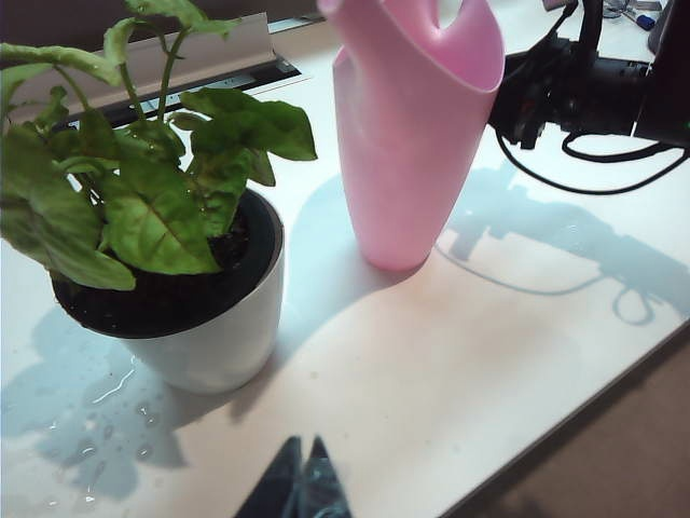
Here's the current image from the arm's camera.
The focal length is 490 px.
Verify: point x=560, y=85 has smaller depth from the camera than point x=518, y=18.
Yes
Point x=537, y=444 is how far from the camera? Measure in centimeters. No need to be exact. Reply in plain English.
The z-distance from the camera to point x=537, y=444 is 36 centimeters.
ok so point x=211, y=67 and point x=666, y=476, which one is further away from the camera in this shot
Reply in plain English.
Of point x=211, y=67 and point x=666, y=476, the one farther from the camera is point x=211, y=67.
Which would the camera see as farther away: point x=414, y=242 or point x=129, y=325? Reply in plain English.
Between point x=414, y=242 and point x=129, y=325, the one lying at greater depth is point x=414, y=242.
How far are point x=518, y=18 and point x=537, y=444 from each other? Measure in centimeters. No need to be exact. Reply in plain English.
The estimated distance from point x=537, y=444 to point x=518, y=18 is 78 centimeters.
